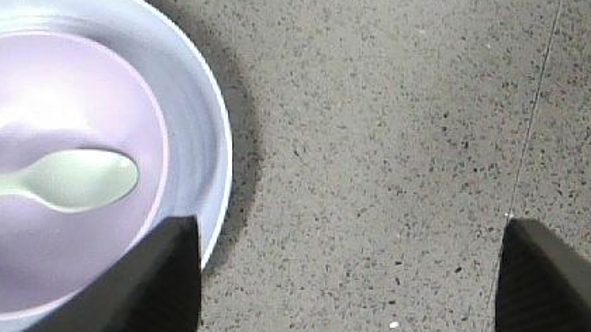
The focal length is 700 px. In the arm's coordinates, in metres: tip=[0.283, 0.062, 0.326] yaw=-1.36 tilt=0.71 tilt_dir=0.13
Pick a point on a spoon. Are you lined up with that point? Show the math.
Spoon: pixel (75, 180)
Spot straight below the gripper: (309, 316)
Offset right in the picture ~ -0.121 m
Offset up in the picture ~ 0.065 m
Picture right, in the arm's axes = (cos(yaw), sin(yaw)) = (cos(-1.36), sin(-1.36)) = (0.209, -0.978)
Picture up, in the arm's axes = (-sin(yaw), cos(yaw)) = (0.978, 0.209)
Move = offset right * picture right + offset up * picture up = -0.121 * (0.209, -0.978) + 0.065 * (0.978, 0.209) = (0.038, 0.132) m
New position = tip + move = (0.283, 0.062) + (0.038, 0.132) = (0.321, 0.194) m
Length of the move = sqrt(0.038**2 + 0.132**2) = 0.137 m
Lined up (within 0.02 m)? 0.137 >= 0.02, so no
